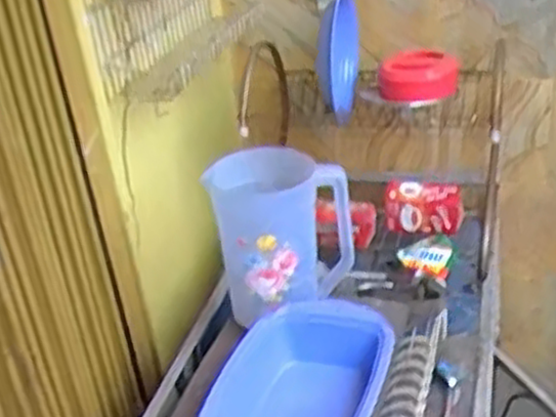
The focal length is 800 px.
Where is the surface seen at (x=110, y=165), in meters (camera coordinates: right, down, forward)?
(-0.232, -0.059, 1.123)

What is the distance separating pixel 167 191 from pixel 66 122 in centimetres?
24.5

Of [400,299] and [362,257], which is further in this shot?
[362,257]

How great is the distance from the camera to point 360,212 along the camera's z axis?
51.39 inches

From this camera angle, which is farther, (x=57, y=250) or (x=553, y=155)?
(x=553, y=155)

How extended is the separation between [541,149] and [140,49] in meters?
0.722

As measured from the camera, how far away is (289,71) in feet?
4.653

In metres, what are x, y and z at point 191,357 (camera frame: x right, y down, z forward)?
(-0.115, 0.199, 1.074)

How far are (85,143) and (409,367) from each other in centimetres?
51.3

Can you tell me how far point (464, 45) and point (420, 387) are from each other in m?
0.605

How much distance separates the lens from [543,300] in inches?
61.14

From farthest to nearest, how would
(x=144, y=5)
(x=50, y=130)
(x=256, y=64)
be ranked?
(x=256, y=64)
(x=144, y=5)
(x=50, y=130)

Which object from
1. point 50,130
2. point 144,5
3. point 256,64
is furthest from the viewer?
point 256,64

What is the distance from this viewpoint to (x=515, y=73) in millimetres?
1355

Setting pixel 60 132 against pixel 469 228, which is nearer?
pixel 60 132

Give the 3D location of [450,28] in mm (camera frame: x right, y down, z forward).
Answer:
(279, -291, 1297)

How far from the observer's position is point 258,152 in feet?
3.310

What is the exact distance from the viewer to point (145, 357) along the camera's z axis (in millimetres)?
1261

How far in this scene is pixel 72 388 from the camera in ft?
3.587

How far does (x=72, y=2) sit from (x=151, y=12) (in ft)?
0.689

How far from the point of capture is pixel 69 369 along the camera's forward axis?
108.6 cm

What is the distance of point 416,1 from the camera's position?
4.527 ft

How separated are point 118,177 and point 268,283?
301mm
